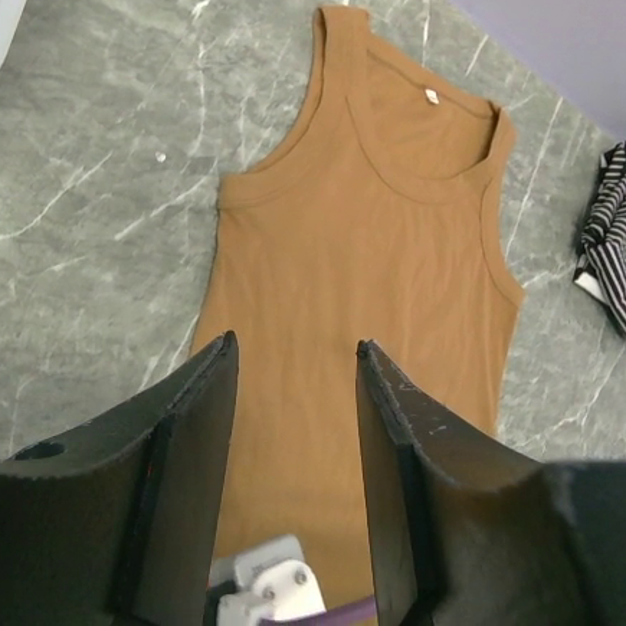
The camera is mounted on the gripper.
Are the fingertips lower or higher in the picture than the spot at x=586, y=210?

Lower.

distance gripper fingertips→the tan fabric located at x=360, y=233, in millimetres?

357 millimeters.

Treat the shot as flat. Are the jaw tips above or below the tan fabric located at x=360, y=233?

Below.

